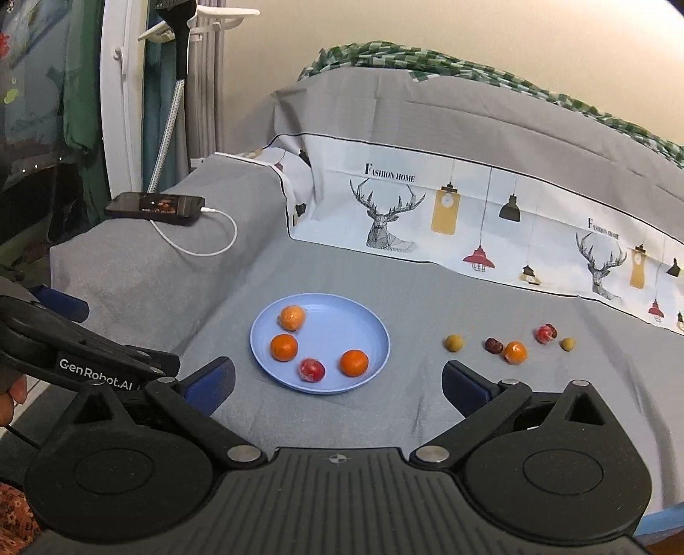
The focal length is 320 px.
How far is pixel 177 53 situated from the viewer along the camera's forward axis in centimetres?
62.2

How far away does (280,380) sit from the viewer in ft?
1.28

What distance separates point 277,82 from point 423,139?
57.1 cm

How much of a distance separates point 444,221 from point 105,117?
119.5cm

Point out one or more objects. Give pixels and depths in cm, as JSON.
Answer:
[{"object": "red fruit", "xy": [311, 369], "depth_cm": 39.9}, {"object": "black phone", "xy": [156, 207], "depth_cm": 42.2}, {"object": "blue plate", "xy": [368, 325], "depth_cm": 49.5}, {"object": "dark date", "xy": [493, 345], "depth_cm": 47.7}]

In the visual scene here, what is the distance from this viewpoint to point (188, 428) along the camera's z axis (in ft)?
0.21

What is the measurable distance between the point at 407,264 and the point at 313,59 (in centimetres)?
74.2

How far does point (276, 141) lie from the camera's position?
0.82 metres

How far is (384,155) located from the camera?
76.0 cm

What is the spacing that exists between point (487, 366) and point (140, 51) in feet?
4.28

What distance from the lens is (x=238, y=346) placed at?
449 mm

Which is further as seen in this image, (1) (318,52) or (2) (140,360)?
(1) (318,52)

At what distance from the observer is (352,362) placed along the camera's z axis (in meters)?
0.42

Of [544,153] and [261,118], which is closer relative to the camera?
[544,153]

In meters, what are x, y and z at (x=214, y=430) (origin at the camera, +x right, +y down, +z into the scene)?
(-0.029, 0.033, 0.064)

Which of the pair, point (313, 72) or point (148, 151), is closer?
point (313, 72)

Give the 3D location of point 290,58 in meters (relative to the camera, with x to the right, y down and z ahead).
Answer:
(-0.166, -0.761, 0.861)

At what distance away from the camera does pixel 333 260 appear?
2.231ft
